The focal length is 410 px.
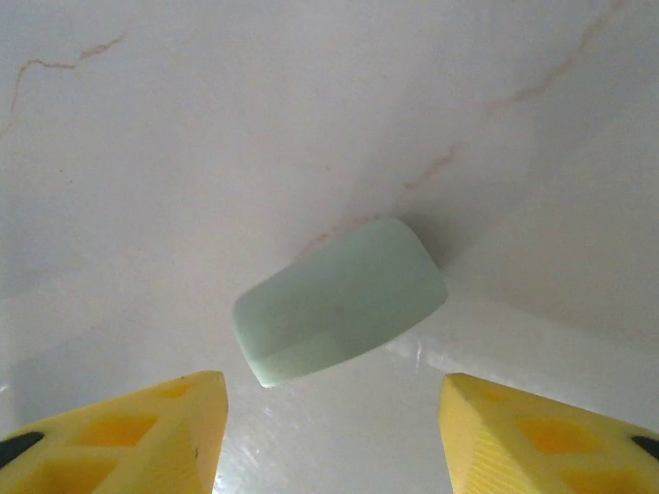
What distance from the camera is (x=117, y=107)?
15.3 cm

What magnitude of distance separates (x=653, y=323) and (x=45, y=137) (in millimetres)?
233

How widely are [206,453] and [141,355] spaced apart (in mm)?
139

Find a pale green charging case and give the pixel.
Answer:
(340,301)

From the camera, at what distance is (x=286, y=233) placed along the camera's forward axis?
13.3 centimetres

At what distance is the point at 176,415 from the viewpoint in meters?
0.069

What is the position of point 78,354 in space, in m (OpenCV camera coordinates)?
(-0.146, 0.063, 0.235)

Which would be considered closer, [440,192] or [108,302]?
[440,192]

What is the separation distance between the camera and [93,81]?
156 mm

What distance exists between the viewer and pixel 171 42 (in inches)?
5.18

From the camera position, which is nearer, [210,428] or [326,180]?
[210,428]

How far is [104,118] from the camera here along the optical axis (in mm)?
159

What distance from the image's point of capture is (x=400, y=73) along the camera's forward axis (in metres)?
0.100

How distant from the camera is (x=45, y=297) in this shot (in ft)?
0.767

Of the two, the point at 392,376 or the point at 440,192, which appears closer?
the point at 440,192

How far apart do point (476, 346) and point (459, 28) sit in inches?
3.20

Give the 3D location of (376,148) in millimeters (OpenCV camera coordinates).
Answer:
(13, -27, 109)

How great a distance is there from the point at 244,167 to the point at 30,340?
0.230 metres
